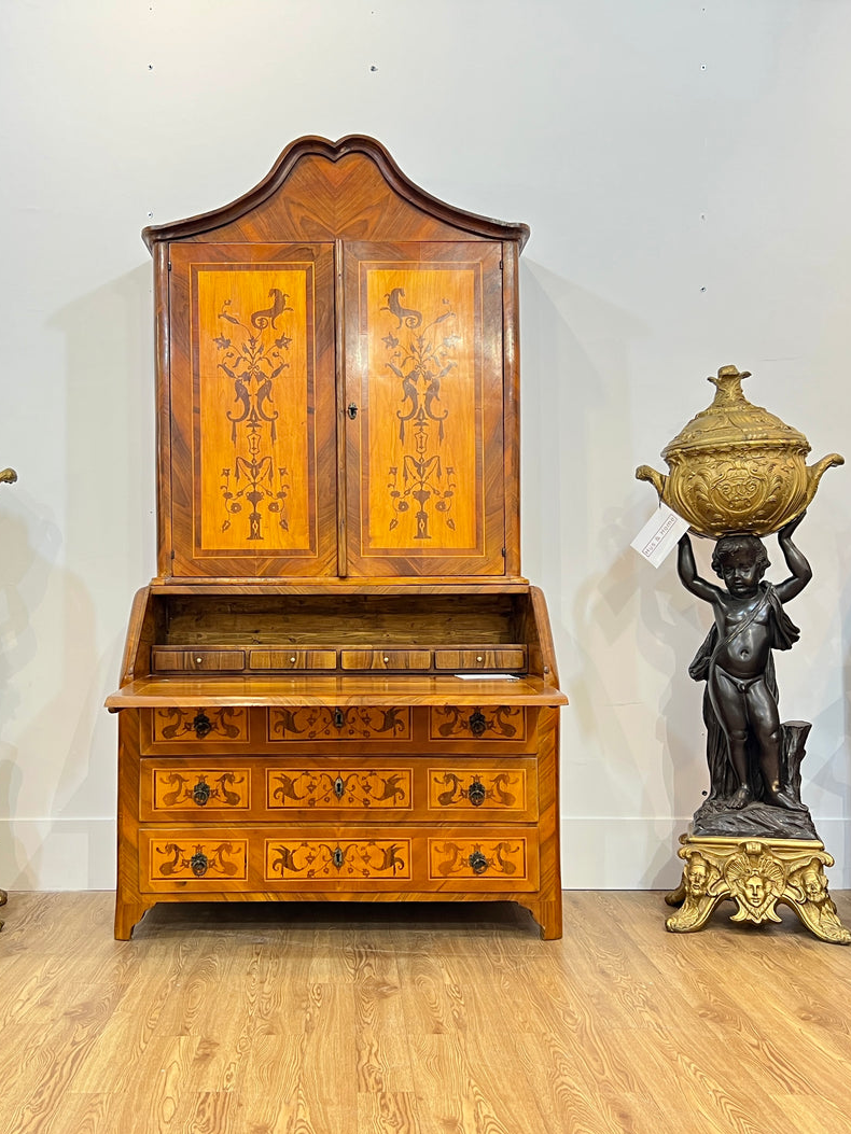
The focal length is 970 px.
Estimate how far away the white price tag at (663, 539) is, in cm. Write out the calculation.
Edge pixels: (675, 512), (643, 557)
Actual span ≈ 17.6 cm
Span in the image = √((675 − 643)² + (557 − 512)²) = 55 px
Distance = focal length × actual span ÷ span in the image = 970 × 17.6 ÷ 55 = 310.4 cm
